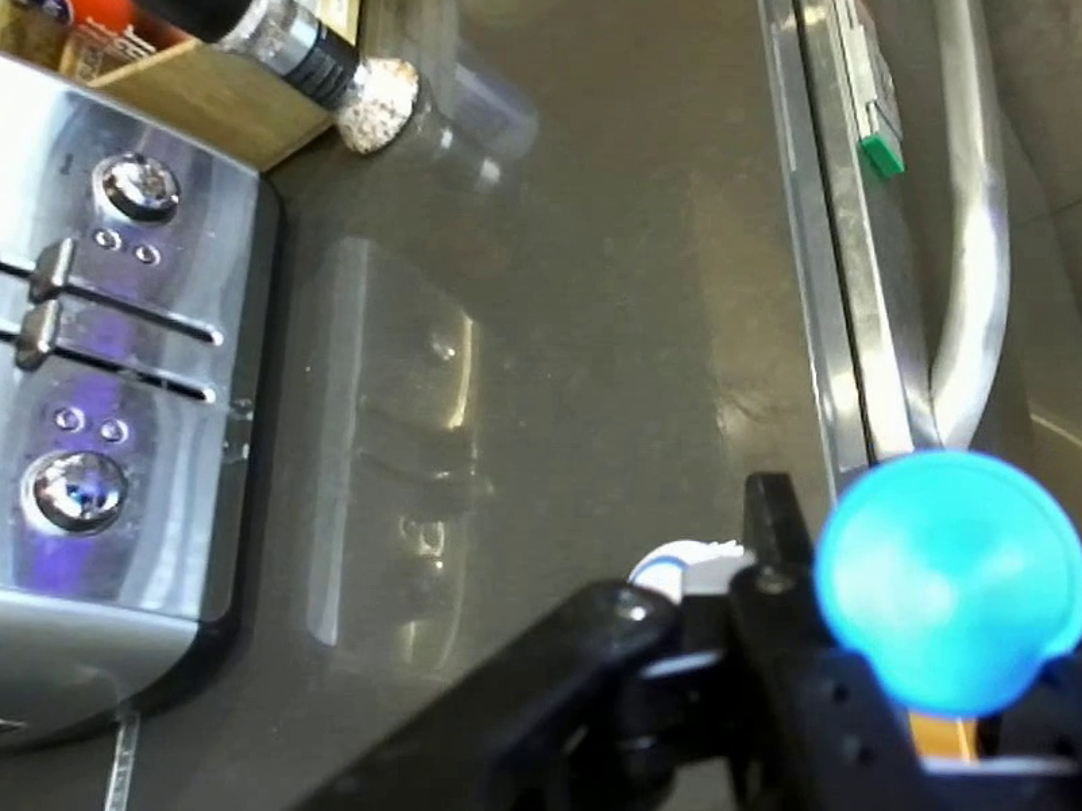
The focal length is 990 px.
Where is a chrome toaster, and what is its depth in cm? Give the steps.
Location: (46, 238)
Opposite edges: (47, 73), (47, 738)
Apparent span = 738 - 73 = 665 px
True span ≈ 33.0 cm
Depth = focal length · true span / apparent span = 990 · 33.0 / 665 = 49.1 cm
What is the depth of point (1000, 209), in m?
0.434
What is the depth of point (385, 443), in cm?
48.2
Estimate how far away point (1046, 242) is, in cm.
119.3
